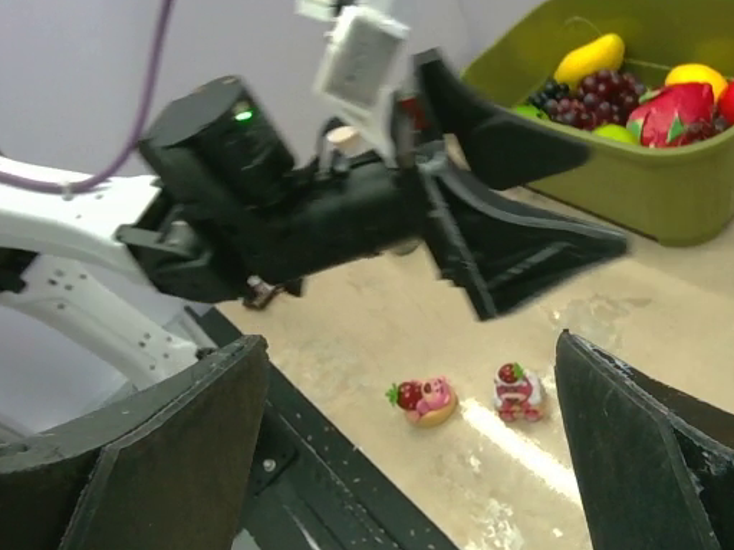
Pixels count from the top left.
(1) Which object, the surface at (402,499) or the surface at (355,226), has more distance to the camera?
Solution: The surface at (402,499)
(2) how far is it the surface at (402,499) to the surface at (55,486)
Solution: Roughly 0.577 m
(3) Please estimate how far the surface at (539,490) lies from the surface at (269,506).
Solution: Roughly 0.307 m
